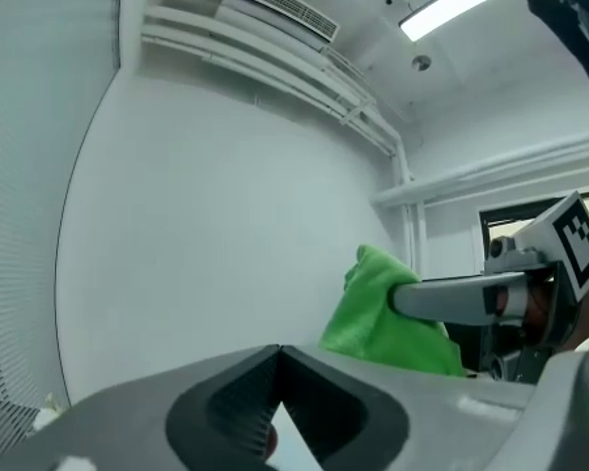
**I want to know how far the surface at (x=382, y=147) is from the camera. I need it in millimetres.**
2339 mm

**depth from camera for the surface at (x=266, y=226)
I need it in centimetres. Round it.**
149 cm

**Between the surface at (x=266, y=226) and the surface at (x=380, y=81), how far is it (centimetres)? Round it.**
228 cm

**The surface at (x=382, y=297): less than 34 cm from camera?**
yes

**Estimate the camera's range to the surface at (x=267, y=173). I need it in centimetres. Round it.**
159 cm

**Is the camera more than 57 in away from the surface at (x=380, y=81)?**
yes

